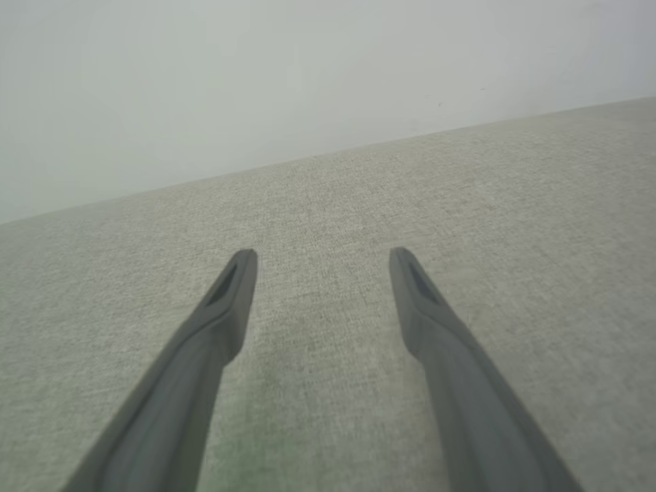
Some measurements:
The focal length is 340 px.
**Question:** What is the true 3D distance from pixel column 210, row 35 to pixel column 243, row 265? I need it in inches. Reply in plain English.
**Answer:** The real-world distance between pixel column 210, row 35 and pixel column 243, row 265 is approximately 15.9 inches.

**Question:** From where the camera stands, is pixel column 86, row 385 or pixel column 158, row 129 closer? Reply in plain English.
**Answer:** The nearer to the camera, of pixel column 86, row 385 and pixel column 158, row 129, is pixel column 86, row 385.

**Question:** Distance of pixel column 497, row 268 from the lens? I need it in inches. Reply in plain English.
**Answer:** Along the camera's viewing axis, pixel column 497, row 268 is 5.6 inches out.

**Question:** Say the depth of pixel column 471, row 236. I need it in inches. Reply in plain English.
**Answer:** The scene depth at pixel column 471, row 236 is 6.3 inches.

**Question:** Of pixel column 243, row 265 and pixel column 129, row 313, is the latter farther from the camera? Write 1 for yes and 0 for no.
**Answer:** 1

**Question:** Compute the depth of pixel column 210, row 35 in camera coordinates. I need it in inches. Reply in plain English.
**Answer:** The distance between the lens and pixel column 210, row 35 is 15.3 inches.

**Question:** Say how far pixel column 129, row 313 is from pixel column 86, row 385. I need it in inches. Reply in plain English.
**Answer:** Between pixel column 129, row 313 and pixel column 86, row 385, the distance is 1.4 inches.

